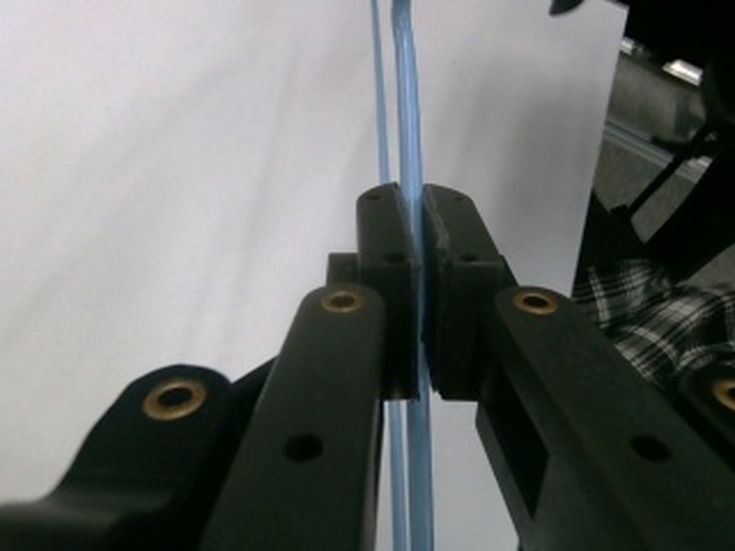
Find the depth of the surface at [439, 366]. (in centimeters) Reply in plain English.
The surface at [439, 366] lies at roughly 9.3 centimeters from the camera.
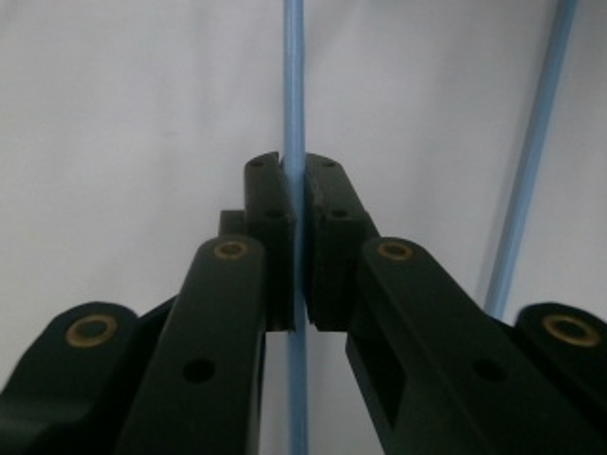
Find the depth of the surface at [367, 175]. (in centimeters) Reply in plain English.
The surface at [367, 175] lies at roughly 13.2 centimeters from the camera.
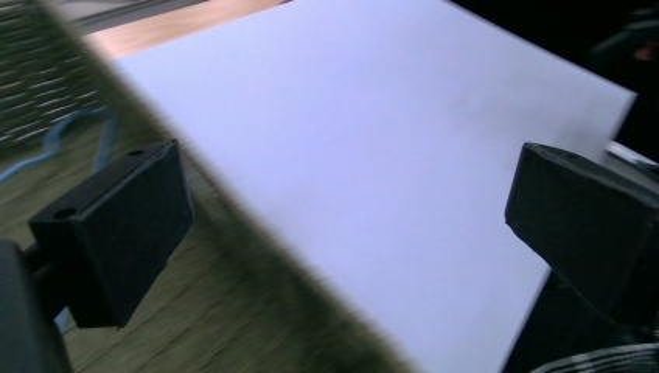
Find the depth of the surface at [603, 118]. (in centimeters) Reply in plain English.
The surface at [603, 118] lies at roughly 48.8 centimeters from the camera.
